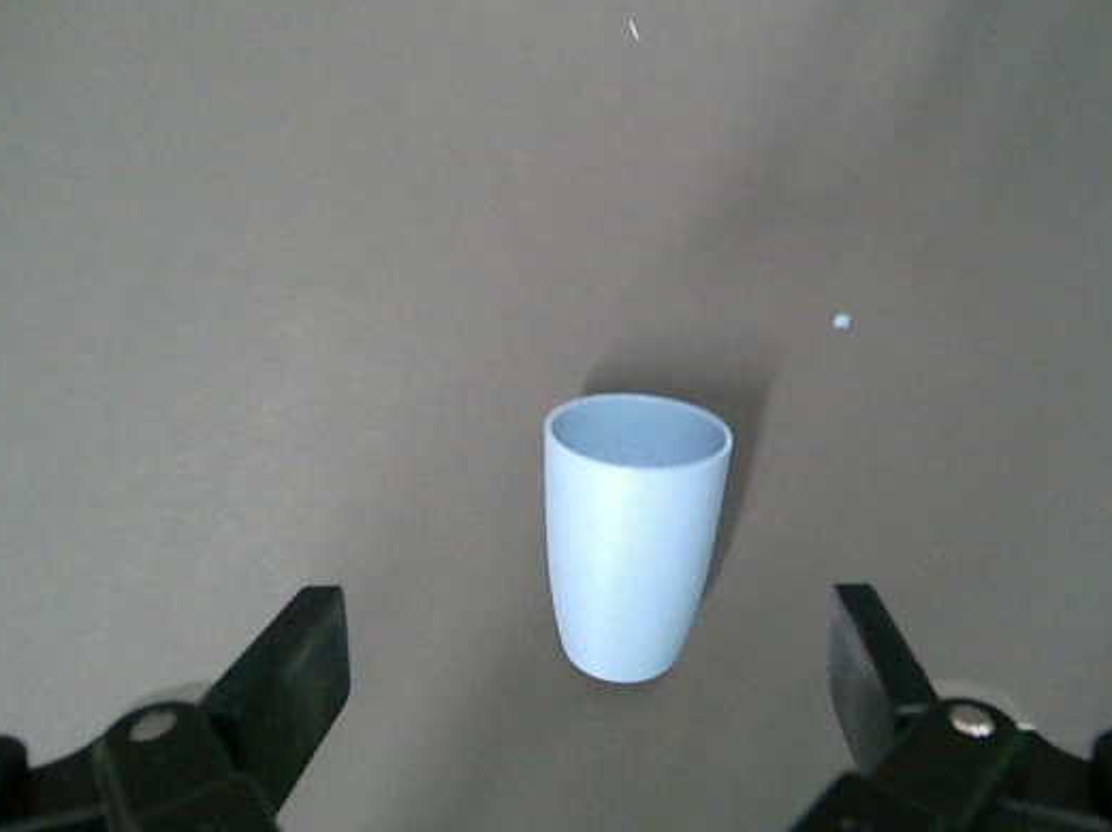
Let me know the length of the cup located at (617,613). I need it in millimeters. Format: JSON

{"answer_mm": 118}

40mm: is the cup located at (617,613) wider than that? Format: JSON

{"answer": true}

